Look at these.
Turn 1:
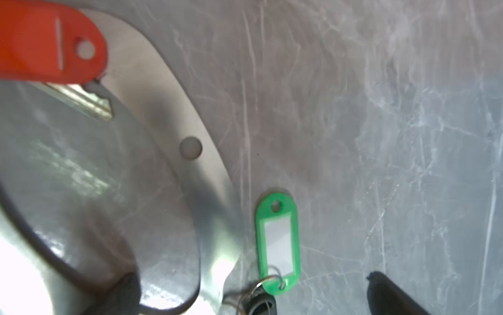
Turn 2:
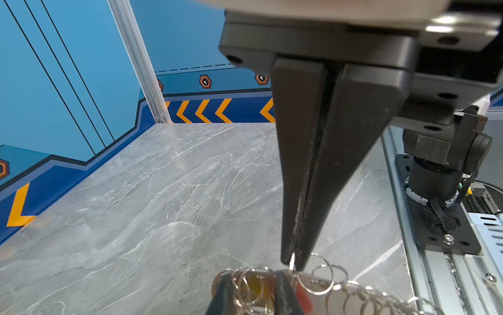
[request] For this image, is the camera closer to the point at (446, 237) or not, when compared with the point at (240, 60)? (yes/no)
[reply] no
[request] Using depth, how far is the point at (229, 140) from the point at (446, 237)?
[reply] 48.8 cm
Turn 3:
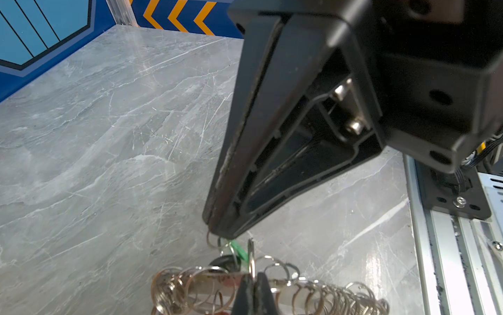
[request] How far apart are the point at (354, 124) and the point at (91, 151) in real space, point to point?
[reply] 39.3 cm
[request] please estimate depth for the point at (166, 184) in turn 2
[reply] 53.4 cm
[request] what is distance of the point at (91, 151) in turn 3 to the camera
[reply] 36.2 cm
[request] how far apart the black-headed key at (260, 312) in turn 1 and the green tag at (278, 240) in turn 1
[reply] 3.7 cm
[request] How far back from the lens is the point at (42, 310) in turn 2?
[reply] 34.3 cm
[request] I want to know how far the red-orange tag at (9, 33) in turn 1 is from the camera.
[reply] 6.9 cm
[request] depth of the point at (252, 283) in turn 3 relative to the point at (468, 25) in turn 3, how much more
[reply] 2.9 cm
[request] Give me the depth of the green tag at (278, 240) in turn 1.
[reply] 11.7 cm
